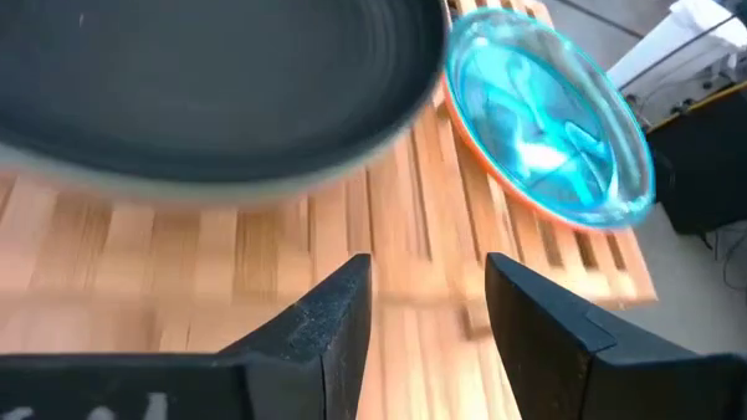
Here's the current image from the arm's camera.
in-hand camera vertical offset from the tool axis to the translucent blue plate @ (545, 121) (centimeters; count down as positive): -1.3
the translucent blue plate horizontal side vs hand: right
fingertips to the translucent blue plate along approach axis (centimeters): 15.7
